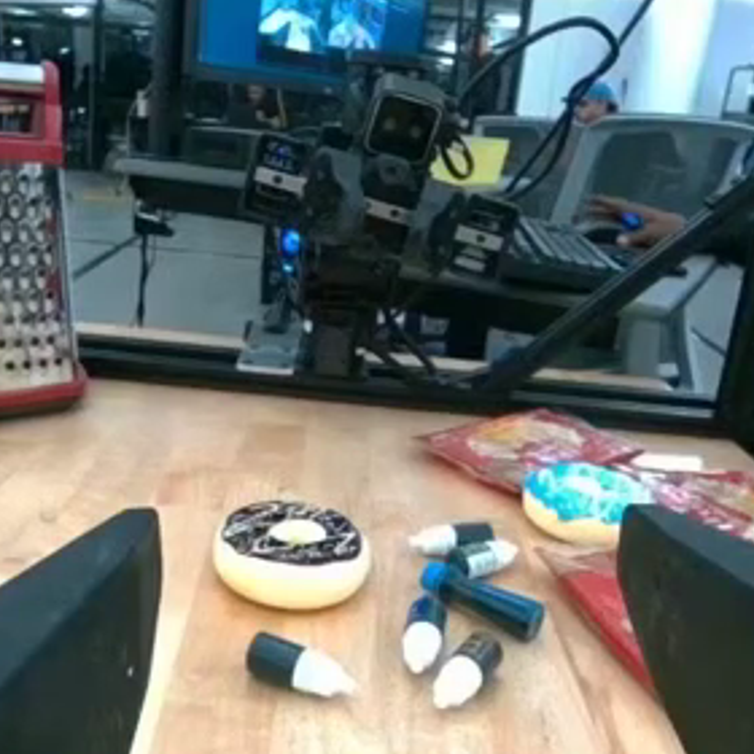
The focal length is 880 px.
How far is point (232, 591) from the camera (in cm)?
45.8
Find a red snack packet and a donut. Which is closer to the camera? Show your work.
Red snack packet: pixel (504, 445), depth ~ 66.4 cm
Donut: pixel (289, 547), depth ~ 45.0 cm
Depths: 45.0 < 66.4
Closer to the camera: donut
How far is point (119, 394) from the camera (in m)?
0.73
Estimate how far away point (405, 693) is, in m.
0.39
